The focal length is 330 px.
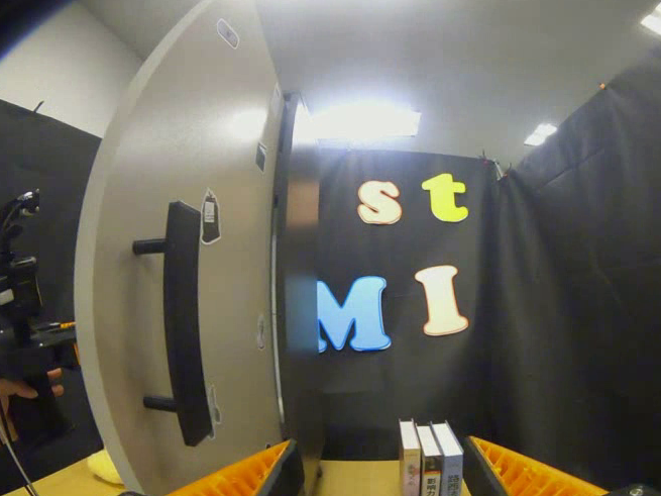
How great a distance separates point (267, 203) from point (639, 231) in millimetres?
778

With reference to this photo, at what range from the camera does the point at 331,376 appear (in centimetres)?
98.1

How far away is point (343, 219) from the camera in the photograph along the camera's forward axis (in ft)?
4.046

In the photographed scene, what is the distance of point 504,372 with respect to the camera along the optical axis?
2.778 ft

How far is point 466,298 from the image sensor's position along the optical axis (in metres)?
1.038

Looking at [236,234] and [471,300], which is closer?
[236,234]

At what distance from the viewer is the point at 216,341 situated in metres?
0.259

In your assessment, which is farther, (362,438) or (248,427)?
(362,438)

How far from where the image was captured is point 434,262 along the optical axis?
3.670ft

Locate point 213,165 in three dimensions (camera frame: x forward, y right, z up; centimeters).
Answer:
(27.2, -10.7, 8.7)

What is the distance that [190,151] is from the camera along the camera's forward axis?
0.742 ft

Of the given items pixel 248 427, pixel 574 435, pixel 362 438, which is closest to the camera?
pixel 248 427

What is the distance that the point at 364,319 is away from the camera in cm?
105.4

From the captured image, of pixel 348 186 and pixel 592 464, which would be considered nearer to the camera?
pixel 592 464

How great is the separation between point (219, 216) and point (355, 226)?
3.117 feet

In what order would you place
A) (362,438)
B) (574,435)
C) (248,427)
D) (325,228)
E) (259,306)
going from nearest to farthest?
(248,427) < (259,306) < (574,435) < (362,438) < (325,228)

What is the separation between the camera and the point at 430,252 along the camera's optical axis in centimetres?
113.9

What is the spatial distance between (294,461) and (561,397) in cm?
89.4

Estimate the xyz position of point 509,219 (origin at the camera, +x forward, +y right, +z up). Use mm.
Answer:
(1079, 660, 143)

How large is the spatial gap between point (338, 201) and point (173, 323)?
1.167m

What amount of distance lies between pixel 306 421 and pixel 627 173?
97.3 centimetres

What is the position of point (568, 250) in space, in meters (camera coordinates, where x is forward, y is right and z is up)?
(0.743, 0.672, 0.022)

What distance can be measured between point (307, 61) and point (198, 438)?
8.289ft
